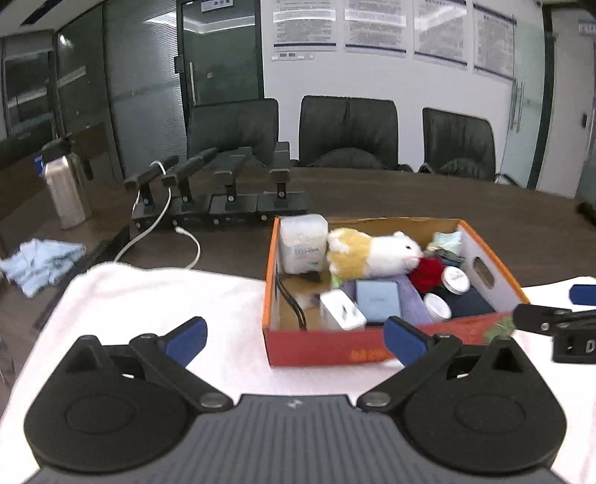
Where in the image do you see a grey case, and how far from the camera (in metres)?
(378,300), 0.307 metres

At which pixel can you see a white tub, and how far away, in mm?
(303, 242), 383 mm

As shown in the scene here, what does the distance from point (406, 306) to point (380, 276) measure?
5.2 centimetres

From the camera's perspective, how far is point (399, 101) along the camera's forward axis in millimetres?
2287

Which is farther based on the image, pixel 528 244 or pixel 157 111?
pixel 157 111

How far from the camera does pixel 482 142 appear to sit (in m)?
1.236

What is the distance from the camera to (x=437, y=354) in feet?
0.259

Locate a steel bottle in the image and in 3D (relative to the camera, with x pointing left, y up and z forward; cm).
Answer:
[69,190], at (63.2, 16.7, 56.8)

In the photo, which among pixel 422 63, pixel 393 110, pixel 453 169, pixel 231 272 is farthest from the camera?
pixel 422 63

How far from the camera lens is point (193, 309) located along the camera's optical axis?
356 mm

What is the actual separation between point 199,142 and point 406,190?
1.054 metres

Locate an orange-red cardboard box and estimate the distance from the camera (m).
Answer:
(335, 348), 0.261 m

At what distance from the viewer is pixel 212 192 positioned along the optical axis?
2.334 feet

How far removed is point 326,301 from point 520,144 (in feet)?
11.048

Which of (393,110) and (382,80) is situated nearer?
(393,110)

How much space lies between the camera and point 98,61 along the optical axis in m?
2.154

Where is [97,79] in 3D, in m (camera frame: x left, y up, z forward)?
(2.487, 2.135, 2.301)

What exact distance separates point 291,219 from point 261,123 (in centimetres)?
104.4

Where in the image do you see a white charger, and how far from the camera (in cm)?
[341,311], 28.2 cm

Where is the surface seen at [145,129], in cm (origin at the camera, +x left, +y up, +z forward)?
(178.6, 143.0, 272.1)

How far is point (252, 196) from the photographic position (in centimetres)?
55.8

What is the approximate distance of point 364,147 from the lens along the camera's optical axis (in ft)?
4.087

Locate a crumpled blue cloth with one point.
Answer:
(41, 261)
